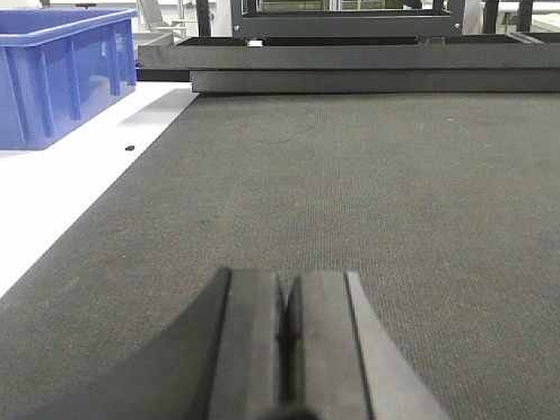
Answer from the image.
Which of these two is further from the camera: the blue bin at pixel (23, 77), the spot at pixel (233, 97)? The spot at pixel (233, 97).
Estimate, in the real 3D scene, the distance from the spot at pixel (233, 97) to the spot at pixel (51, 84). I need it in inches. ~12.0 inches.
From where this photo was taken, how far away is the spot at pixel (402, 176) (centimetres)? ~61.2 centimetres.
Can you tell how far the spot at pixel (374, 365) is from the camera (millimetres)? ~87 millimetres.
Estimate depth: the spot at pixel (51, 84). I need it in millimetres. ~824 millimetres.
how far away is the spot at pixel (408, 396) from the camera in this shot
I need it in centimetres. ~7.9 centimetres.
